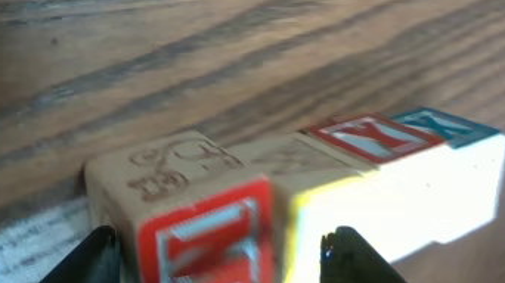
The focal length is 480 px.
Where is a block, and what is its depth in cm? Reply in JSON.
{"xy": [177, 193], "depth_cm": 9.2}
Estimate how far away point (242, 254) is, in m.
0.098
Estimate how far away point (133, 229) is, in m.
0.085
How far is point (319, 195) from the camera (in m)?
0.109
